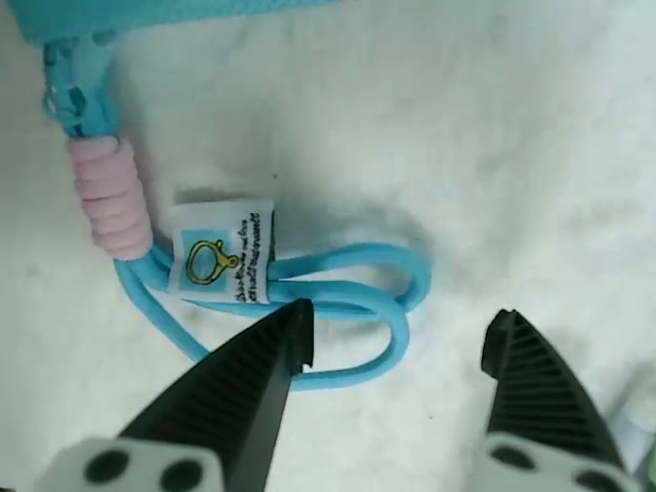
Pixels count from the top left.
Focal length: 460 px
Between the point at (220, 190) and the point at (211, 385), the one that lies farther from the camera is the point at (220, 190).
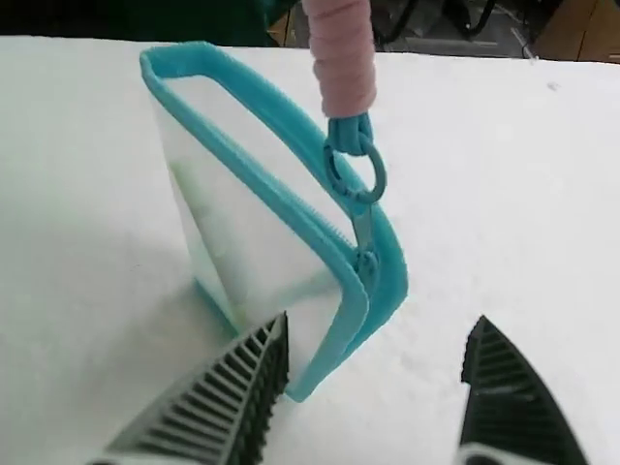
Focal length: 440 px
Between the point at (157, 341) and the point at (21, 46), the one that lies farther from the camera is the point at (21, 46).
